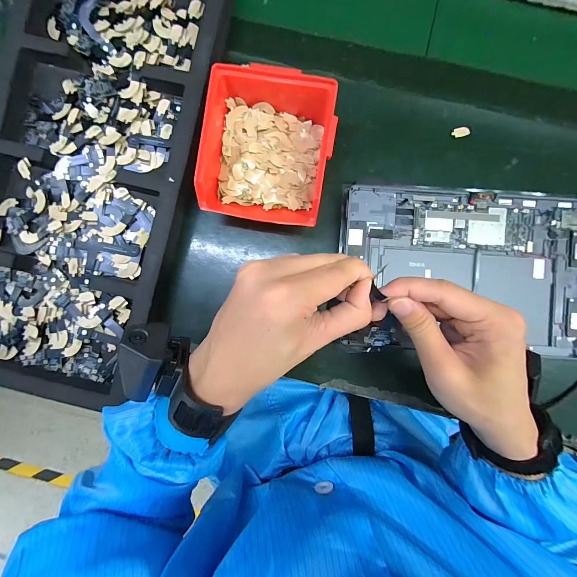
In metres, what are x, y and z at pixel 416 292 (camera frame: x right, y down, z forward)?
(0.089, 0.003, 0.196)

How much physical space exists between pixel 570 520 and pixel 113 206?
0.494 meters

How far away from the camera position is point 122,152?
0.311m

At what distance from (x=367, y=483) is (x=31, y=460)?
4.425 ft

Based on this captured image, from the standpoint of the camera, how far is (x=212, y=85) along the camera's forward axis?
26.3cm

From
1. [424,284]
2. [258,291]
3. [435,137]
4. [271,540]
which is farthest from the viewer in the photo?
[435,137]

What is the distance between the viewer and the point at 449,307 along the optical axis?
189mm

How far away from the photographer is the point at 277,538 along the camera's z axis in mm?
221

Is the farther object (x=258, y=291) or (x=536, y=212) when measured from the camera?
(x=536, y=212)

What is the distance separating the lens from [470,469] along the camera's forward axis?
0.248 m

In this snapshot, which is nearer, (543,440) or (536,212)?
(543,440)

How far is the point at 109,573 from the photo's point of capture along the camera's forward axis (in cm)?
19.3

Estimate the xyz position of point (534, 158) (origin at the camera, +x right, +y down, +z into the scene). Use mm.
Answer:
(279, -147, 319)

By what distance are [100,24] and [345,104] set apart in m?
0.282

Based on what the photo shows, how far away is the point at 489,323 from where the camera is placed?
0.600 feet

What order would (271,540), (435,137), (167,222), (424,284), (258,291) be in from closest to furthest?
(258,291) < (424,284) < (271,540) < (167,222) < (435,137)

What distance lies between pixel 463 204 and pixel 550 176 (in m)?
0.127

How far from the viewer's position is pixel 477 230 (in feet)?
0.968

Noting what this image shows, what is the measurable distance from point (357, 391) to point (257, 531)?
0.158 m

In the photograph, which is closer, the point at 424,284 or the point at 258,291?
the point at 258,291

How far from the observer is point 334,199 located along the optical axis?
0.316 m

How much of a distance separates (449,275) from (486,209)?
0.077 metres

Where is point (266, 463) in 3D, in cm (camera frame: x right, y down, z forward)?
(-3.0, 24.1, 38.8)
